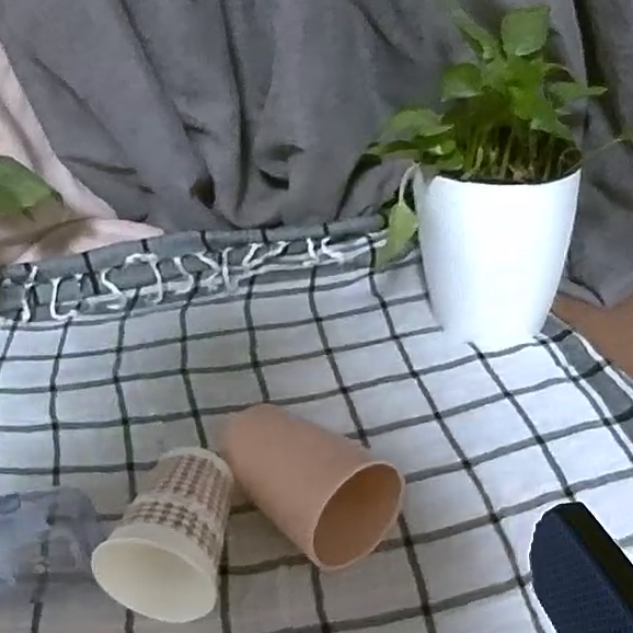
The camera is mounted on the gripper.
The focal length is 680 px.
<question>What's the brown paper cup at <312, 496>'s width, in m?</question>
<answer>0.065 metres.</answer>
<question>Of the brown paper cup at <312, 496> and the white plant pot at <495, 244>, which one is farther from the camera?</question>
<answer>The white plant pot.</answer>
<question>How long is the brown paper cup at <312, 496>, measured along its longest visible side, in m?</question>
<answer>0.119 metres.</answer>
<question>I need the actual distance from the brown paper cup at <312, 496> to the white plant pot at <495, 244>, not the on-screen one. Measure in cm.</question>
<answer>25.3 centimetres.</answer>
